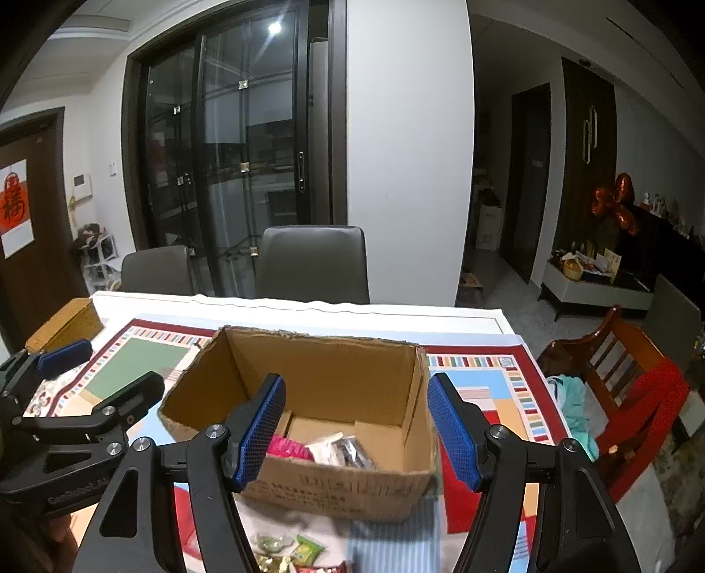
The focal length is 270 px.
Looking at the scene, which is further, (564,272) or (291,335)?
(564,272)

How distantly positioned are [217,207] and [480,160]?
10.891 feet

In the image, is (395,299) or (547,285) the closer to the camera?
(395,299)

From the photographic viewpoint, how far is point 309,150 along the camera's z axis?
46.88 inches

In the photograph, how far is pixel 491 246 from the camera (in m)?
3.108

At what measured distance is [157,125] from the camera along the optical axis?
114.1 cm

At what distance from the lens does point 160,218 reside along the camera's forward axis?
4.900 ft

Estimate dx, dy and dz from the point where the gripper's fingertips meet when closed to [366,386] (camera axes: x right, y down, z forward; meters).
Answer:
(0.011, 0.059, 0.173)

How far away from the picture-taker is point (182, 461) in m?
0.062

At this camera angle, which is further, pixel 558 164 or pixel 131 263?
pixel 558 164

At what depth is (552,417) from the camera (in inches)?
12.46

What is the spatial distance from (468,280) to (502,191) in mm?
1837

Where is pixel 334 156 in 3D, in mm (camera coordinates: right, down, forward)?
(-101, -677, 1121)

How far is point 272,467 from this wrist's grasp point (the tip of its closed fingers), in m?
0.107

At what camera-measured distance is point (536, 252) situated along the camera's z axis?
2194 millimetres

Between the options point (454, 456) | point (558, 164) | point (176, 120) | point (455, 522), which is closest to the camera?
point (454, 456)

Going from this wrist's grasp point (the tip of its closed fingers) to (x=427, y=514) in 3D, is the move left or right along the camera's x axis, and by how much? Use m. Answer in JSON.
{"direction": "right", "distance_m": 0.077}

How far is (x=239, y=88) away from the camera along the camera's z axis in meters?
1.023

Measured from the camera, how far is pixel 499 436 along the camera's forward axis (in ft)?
0.232

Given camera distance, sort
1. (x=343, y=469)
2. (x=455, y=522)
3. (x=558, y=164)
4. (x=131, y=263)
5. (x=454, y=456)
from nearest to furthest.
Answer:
(x=454, y=456)
(x=343, y=469)
(x=455, y=522)
(x=131, y=263)
(x=558, y=164)

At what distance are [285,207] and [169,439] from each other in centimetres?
130.2

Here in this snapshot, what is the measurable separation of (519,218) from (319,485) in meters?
3.237

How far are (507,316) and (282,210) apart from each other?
1.751 metres

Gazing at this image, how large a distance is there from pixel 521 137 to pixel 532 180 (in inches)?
24.75

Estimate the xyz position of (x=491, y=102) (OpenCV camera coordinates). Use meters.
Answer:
(1.792, -2.668, 2.530)

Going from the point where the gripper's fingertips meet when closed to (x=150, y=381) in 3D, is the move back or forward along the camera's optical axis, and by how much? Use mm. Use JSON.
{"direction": "back", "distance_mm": 18}

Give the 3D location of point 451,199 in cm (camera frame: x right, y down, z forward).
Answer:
(44.7, -48.6, 115.8)
